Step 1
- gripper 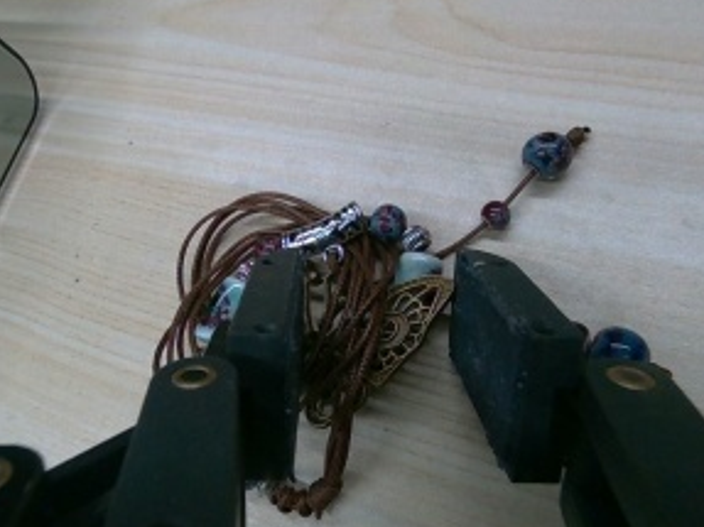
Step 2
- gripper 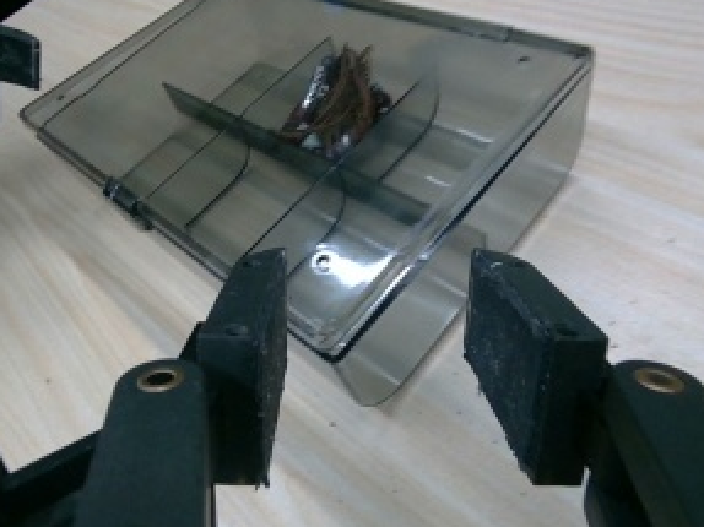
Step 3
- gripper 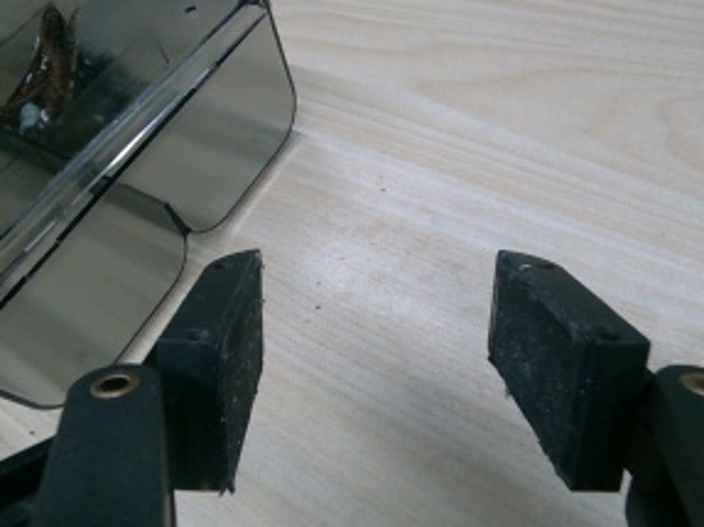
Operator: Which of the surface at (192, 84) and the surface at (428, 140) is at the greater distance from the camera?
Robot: My answer is the surface at (428, 140).
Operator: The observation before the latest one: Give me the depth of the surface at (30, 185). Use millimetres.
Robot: It's 280 mm away.
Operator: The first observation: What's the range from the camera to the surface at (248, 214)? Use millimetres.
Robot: The depth is 133 mm.
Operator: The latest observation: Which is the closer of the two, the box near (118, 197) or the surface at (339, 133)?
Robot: I'd say the box near (118, 197).
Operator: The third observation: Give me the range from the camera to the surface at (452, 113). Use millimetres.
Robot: It's 176 mm away.
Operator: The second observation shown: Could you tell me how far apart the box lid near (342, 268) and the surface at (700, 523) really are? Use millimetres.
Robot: Roughly 152 mm in a straight line.
